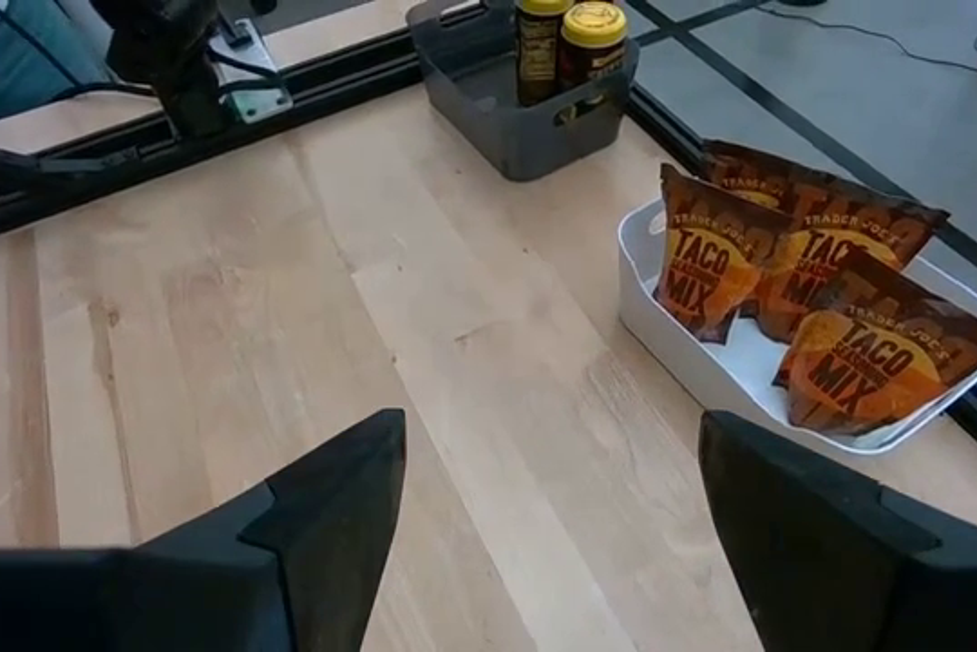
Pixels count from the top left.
Is it the grey bin at (527, 143) or the orange-brown foil packet at (849, 216) that is closer to the gripper's fingertips? orange-brown foil packet
If a person nudged the carried packet at (889, 345) into line with the gripper, toward which side of the image would they nudge it? left
Is the grey bin at (527, 143) farther from the camera or closer to it than the carried packet at (889, 345)? farther
Ignoring left and right, is the carried packet at (889, 345) up or down from the orange-brown foil packet at (849, 216) in the picture? down
